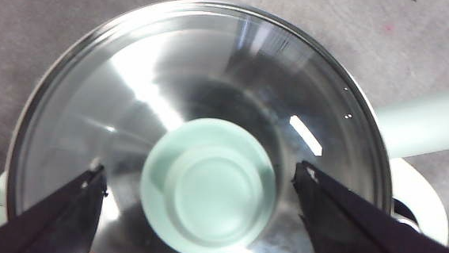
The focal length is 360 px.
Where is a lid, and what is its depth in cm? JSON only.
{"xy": [224, 150], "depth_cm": 11.2}
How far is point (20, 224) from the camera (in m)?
0.085
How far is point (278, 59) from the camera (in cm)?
16.0
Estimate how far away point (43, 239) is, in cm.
8.4
